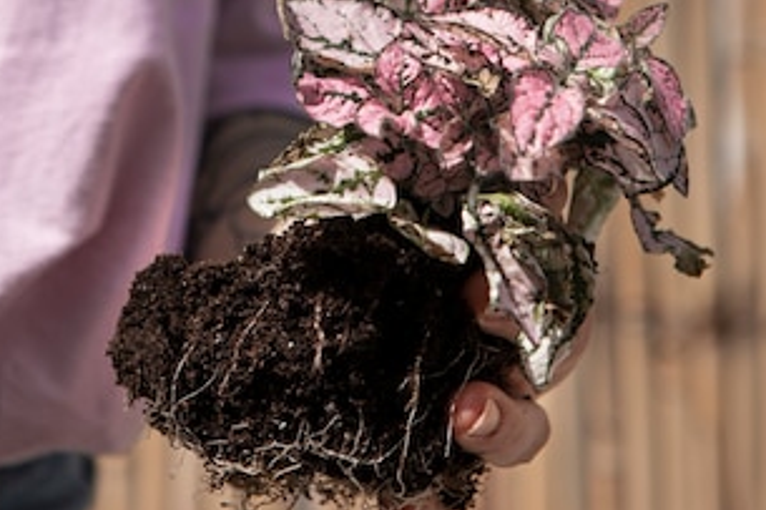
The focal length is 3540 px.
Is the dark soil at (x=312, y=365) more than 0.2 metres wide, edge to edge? no
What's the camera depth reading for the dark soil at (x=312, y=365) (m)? Estimated at 1.25 metres.
